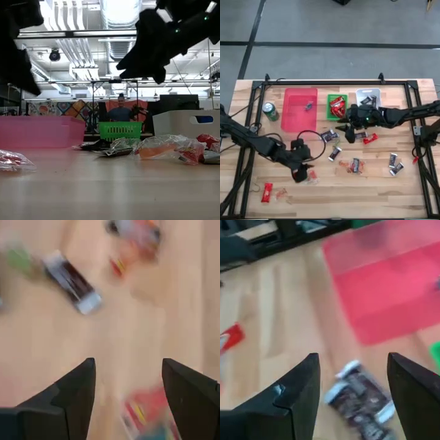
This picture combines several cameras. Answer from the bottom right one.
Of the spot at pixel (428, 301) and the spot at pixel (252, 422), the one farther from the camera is the spot at pixel (428, 301).
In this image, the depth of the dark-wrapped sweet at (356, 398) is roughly 24.5 centimeters.
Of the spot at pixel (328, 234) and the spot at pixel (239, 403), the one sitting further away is the spot at pixel (328, 234).
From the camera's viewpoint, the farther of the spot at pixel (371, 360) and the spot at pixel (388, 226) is the spot at pixel (388, 226).
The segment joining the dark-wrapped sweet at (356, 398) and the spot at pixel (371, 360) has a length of 5.7 centimeters.
